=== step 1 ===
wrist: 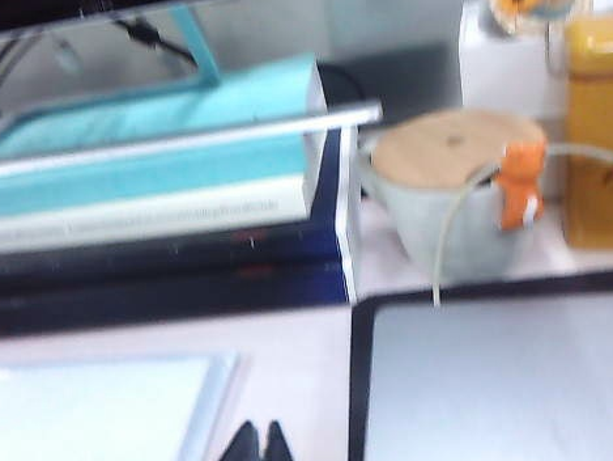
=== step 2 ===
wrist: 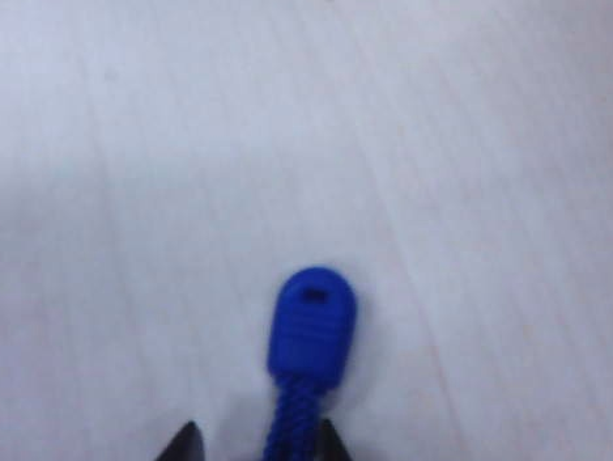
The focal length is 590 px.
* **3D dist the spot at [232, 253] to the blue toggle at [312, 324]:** 2.2 cm
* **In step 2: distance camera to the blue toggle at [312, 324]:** 10.5 cm
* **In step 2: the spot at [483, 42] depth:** 11.4 cm
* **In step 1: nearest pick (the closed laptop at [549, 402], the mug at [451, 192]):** The closed laptop
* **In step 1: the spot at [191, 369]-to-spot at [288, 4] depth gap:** 19.8 cm
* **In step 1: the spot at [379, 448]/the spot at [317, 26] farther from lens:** The spot at [317, 26]
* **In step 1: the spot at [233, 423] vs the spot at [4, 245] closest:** The spot at [233, 423]
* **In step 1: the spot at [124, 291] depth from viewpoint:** 38.5 cm
